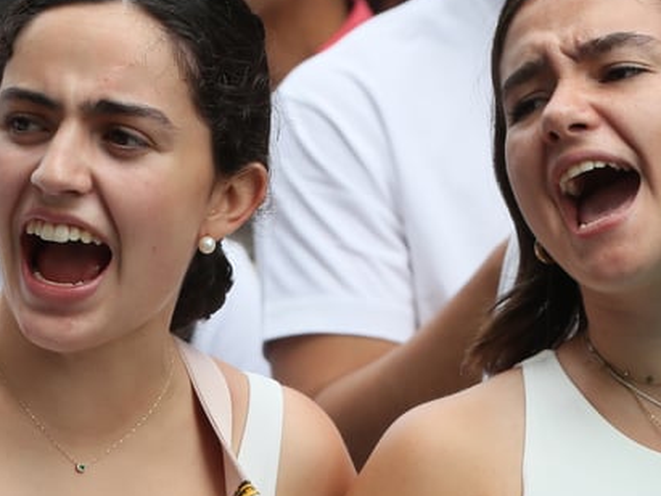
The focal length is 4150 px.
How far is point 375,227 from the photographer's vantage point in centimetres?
701

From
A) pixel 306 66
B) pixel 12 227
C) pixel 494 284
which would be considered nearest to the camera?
pixel 12 227

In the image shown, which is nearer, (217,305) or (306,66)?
(217,305)

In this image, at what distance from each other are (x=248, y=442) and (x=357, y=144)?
1.76 metres

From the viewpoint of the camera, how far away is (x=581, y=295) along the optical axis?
5751 millimetres

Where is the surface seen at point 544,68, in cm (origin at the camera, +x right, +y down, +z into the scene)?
(28, -24, 551)

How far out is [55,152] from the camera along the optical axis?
16.6 feet

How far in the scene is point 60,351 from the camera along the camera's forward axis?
17.1 feet

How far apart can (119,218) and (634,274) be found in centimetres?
66

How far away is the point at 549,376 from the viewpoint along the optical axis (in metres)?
5.48

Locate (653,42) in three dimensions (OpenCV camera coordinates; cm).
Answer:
(43, -27, 545)

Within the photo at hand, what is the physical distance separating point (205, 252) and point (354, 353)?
137cm

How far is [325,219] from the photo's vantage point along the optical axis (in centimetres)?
703

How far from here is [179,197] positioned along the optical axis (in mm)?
5257

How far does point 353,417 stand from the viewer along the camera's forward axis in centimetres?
654

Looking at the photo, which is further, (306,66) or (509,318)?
(306,66)

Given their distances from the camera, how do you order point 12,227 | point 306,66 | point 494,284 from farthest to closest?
point 306,66 → point 494,284 → point 12,227

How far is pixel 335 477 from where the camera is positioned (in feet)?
18.1

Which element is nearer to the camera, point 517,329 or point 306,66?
point 517,329

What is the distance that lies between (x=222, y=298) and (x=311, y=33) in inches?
157

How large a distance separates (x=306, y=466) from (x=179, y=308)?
374mm

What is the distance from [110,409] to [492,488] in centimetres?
51

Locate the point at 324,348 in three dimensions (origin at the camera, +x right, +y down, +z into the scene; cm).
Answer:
(-1, 17, 695)
